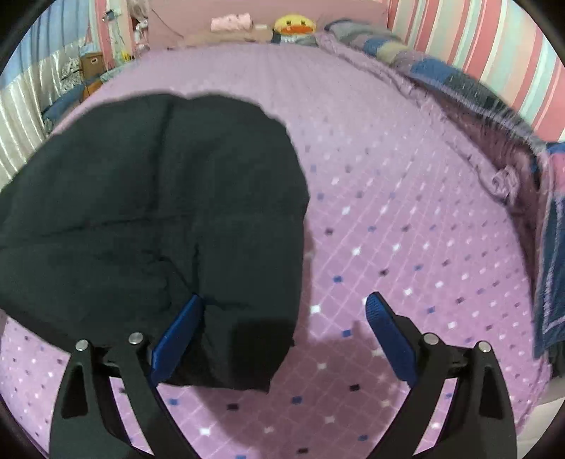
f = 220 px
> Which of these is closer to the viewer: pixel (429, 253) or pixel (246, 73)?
pixel (429, 253)
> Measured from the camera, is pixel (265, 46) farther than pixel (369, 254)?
yes
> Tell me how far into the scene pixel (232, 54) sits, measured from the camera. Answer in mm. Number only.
732
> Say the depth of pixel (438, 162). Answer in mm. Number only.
355
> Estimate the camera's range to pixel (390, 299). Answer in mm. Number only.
195
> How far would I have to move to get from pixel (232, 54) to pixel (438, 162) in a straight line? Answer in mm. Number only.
944
